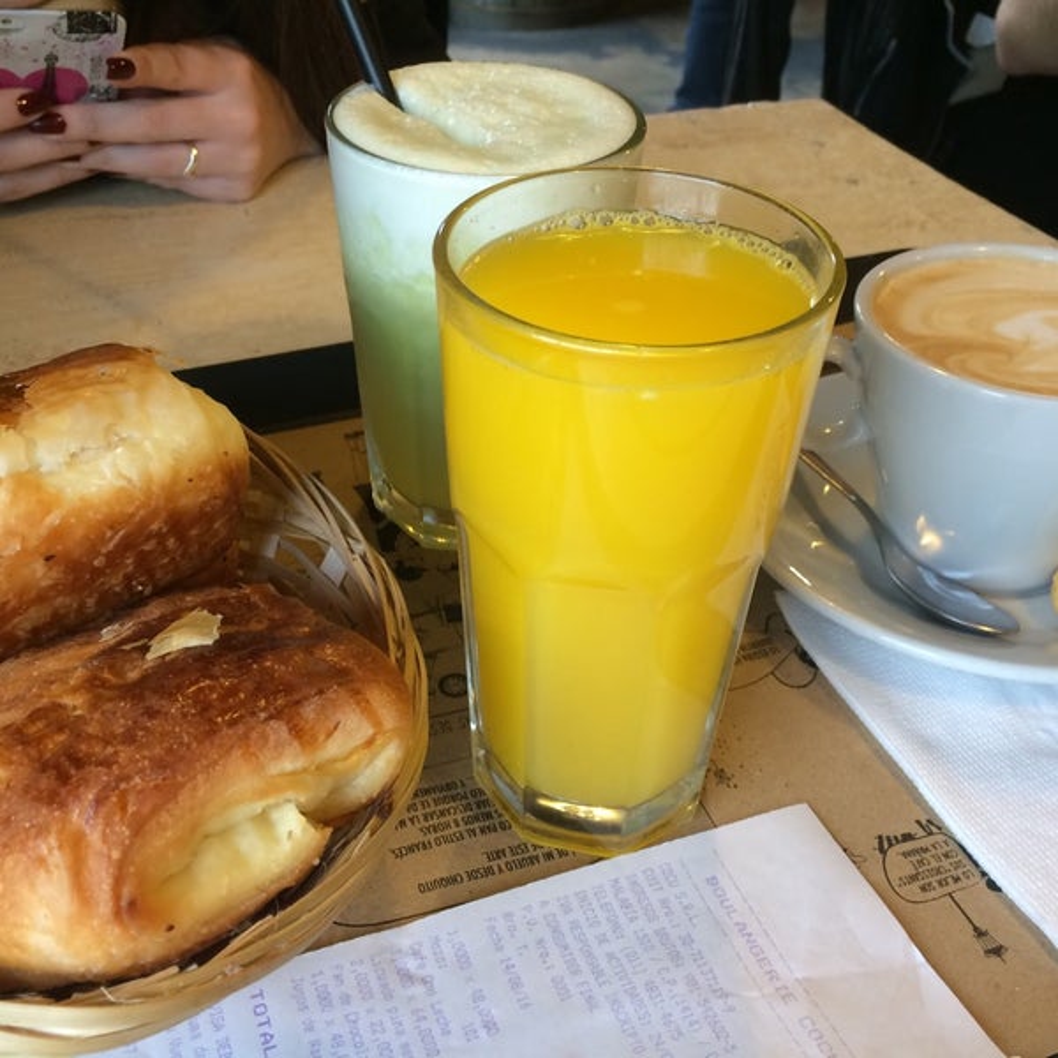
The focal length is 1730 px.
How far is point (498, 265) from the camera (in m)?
0.384
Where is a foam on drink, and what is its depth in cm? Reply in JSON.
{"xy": [489, 119], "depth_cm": 44.6}
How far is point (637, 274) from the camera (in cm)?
38.6
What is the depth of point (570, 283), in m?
0.381
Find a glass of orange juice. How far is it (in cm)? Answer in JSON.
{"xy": [619, 475], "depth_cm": 35.5}
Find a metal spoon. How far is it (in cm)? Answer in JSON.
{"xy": [917, 573], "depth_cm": 45.8}
